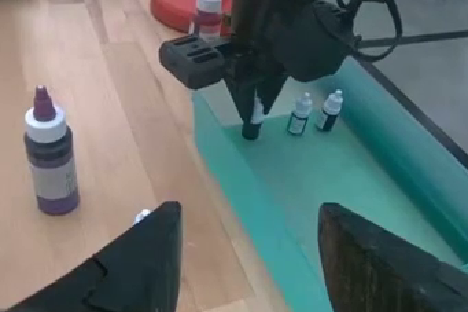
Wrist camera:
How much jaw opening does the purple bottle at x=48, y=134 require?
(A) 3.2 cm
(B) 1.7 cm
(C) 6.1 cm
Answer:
(A) 3.2 cm
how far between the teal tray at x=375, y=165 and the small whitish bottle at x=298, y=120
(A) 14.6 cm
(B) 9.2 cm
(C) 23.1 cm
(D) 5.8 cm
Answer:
(B) 9.2 cm
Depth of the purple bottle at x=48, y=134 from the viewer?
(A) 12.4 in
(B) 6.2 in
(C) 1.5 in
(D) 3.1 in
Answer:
(A) 12.4 in
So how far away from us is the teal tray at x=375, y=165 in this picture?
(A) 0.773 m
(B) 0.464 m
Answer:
(B) 0.464 m
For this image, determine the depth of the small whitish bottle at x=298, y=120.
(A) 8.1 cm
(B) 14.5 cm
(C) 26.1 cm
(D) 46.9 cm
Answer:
(D) 46.9 cm
